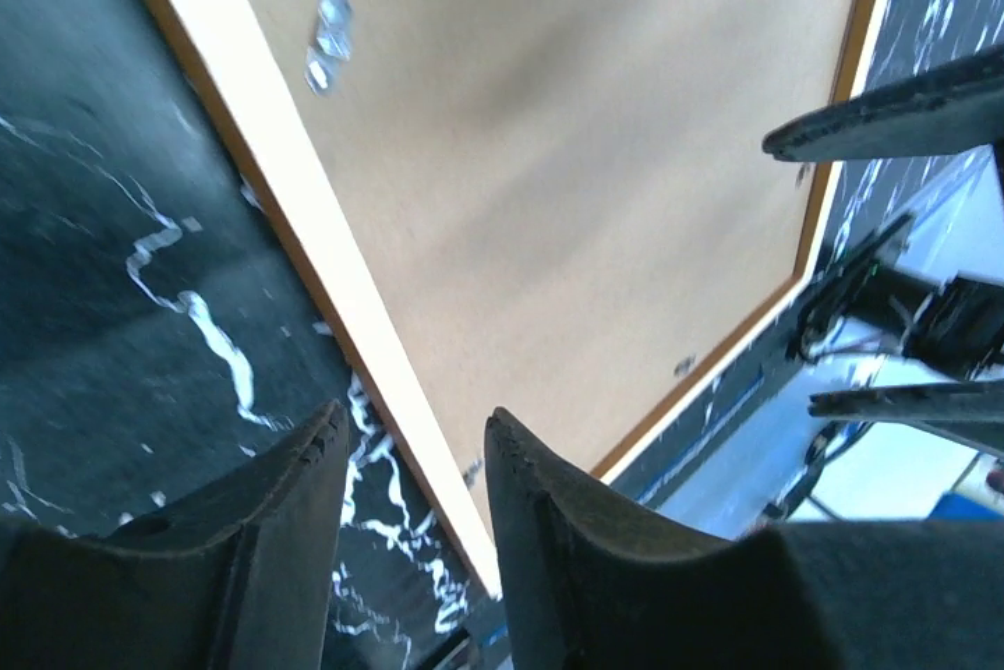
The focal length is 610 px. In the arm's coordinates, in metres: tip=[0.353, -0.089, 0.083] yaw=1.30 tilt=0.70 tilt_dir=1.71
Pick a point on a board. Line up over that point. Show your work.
Board: at (545, 226)
Spot straight below the gripper: (286, 300)
Error right in the image ≈ 0.109 m
Error up in the image ≈ -0.002 m
Image right, in the arm's axes = (cos(yaw), sin(yaw)) = (cos(1.30), sin(1.30)) = (0.267, 0.964)
Image up, in the arm's axes = (-sin(yaw), cos(yaw)) = (-0.964, 0.267)
Move = error right · image right + error up · image up = 0.109 · (0.267, 0.964) + (-0.002) · (-0.964, 0.267) = (0.031, 0.105) m
Goal = tip + move = (0.353, -0.089) + (0.031, 0.105) = (0.384, 0.016) m
Length of the move = √(0.031² + 0.105²) = 0.109 m
Lined up to begin with (within 0.02 m)? 0.109 ≥ 0.02, so no
